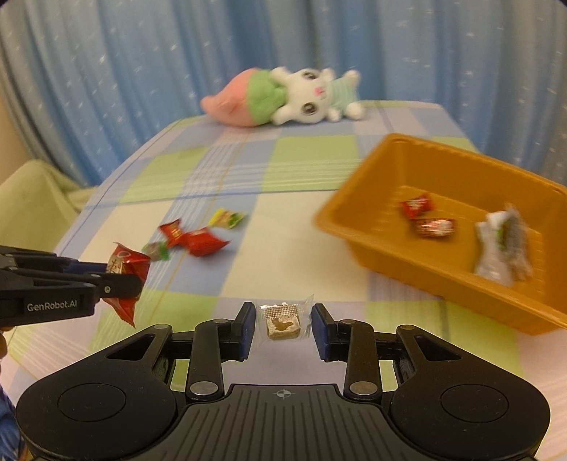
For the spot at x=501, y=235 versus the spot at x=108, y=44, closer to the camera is the spot at x=501, y=235.
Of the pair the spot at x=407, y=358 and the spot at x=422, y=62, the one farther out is the spot at x=422, y=62.
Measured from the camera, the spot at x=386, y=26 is 53 cm away.
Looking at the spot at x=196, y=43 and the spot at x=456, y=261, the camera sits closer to the spot at x=456, y=261.
